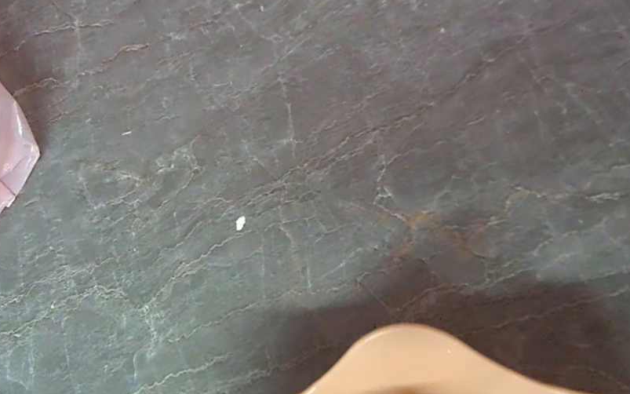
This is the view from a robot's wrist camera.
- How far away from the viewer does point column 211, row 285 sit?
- 287 mm
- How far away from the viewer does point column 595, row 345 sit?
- 244 mm
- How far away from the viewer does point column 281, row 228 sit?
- 287 mm
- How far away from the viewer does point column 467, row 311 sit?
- 258 mm
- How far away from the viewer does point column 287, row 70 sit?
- 311 mm
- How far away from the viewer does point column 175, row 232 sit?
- 299 mm
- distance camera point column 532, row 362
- 247 mm
